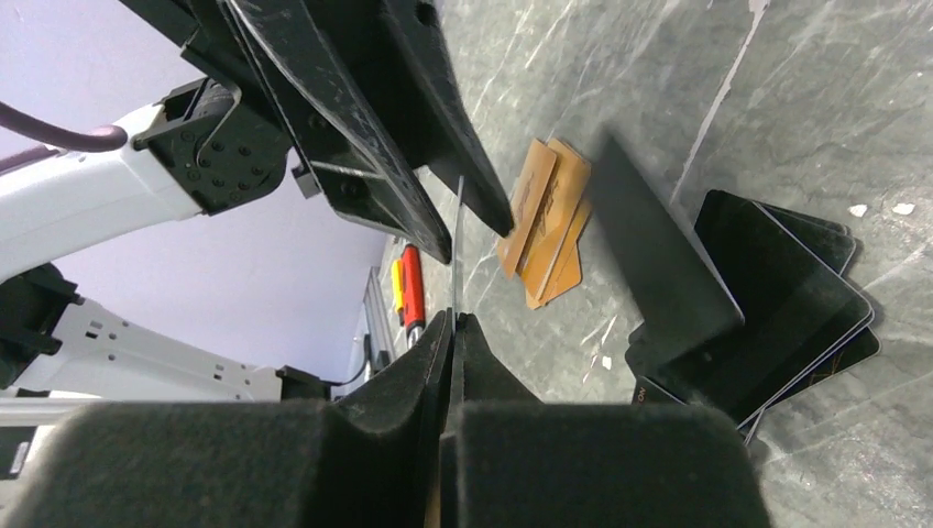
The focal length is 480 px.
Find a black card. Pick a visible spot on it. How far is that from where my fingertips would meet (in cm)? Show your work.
Where the fingertips would meet: at (456, 321), depth ≈ 14.9 cm
Black card: at (804, 310), depth ≈ 14.4 cm
Forward = object depth - fingertip depth = 14.4 - 14.9 = -0.5 cm
Right of the fingertips ≈ 10.6 cm
Down from the fingertips ≈ -0.4 cm
Straight-line distance = sqrt(forward^2 + right^2 + down^2) = sqrt((-0.5)^2 + 10.6^2 + (-0.4)^2) = 10.6 cm
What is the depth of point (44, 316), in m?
0.361
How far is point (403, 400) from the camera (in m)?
0.078
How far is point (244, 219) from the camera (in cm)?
69.1
